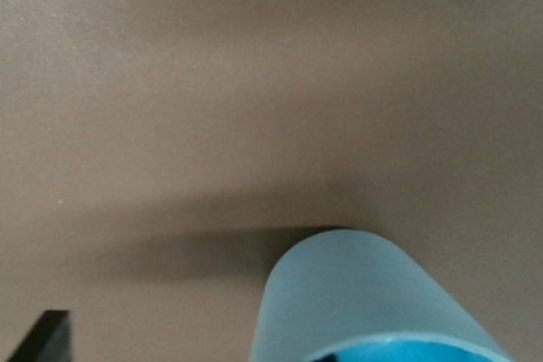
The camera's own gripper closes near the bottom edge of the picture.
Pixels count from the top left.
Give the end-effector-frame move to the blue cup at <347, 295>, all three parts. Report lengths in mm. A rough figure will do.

right: 44 mm, up: 24 mm, back: 17 mm

